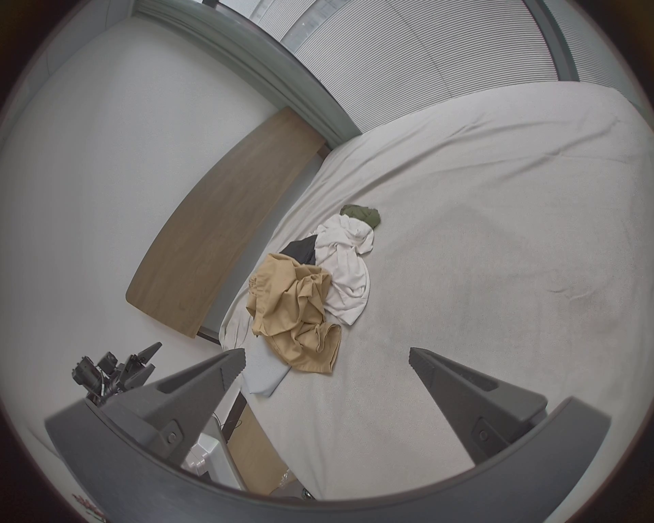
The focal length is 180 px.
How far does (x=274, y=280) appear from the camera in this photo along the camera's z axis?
359 mm

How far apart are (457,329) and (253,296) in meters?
0.413

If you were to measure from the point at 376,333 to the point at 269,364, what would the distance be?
28.2 cm

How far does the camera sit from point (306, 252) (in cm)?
51.9

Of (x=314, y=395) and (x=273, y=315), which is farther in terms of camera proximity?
(x=273, y=315)

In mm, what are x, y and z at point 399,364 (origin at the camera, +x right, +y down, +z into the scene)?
(111, 155, 235)

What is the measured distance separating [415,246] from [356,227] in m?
0.154

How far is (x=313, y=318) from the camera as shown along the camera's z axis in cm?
36.4

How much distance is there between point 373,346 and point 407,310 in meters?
0.083

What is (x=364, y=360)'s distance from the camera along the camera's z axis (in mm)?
276

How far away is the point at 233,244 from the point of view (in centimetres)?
82.1

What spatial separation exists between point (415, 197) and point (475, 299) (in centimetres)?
28.1

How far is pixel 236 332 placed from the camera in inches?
25.62

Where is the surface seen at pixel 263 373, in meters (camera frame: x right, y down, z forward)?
(-0.154, 0.272, 0.378)

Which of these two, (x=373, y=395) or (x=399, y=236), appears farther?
(x=399, y=236)

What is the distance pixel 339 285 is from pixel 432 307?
7.49 inches

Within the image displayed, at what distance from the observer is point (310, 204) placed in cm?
81.1

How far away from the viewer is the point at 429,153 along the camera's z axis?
0.431 metres

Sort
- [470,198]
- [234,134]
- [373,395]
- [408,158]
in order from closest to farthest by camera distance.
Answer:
[373,395] < [470,198] < [408,158] < [234,134]

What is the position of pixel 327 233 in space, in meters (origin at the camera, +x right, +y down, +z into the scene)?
(0.003, -0.076, 0.468)

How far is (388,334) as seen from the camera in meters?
0.274

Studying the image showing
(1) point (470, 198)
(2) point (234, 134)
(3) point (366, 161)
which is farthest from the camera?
(2) point (234, 134)

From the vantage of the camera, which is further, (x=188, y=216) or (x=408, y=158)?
(x=188, y=216)
